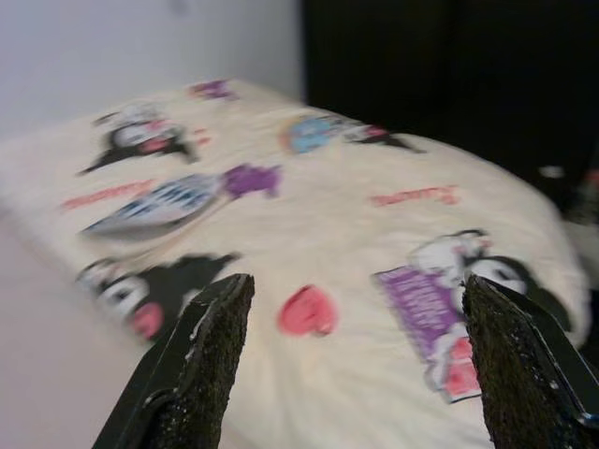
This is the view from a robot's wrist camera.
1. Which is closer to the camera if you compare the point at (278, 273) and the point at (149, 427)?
the point at (149, 427)
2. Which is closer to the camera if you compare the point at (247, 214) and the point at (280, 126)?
the point at (247, 214)
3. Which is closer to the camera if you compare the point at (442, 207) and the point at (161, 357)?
the point at (161, 357)
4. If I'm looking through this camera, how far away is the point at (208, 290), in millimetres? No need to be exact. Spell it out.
one hundred four millimetres
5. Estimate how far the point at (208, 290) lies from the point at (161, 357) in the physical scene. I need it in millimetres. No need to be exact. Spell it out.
thirty-two millimetres
